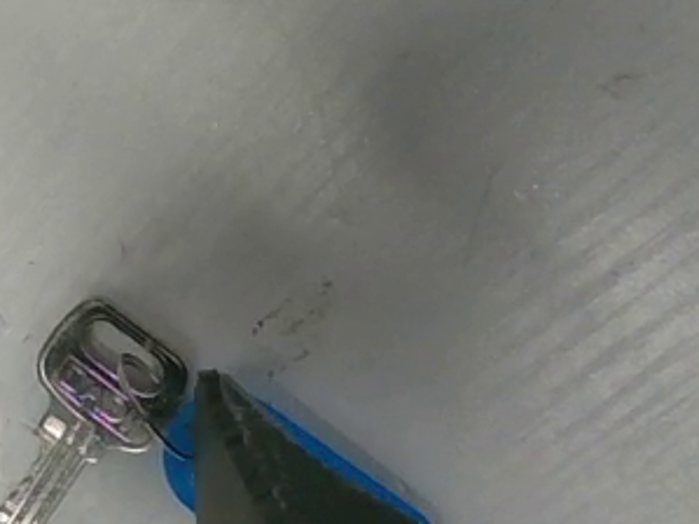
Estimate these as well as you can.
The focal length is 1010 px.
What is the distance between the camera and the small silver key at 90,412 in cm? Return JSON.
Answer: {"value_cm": 16.9}
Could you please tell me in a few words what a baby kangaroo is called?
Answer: A joey.
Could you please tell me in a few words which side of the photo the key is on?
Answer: The left side.
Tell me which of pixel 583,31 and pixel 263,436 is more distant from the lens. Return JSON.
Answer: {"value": "pixel 583,31"}
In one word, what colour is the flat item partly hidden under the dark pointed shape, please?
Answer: Blue
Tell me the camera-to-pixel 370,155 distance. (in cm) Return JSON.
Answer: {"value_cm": 15.9}
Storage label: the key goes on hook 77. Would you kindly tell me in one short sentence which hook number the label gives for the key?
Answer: The label says the key goes on hook 77.
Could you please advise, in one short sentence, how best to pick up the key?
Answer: Grip it gently by its wide head and lift slowly so the attached ring and tag come along.
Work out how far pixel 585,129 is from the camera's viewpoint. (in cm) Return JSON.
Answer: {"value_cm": 15.7}
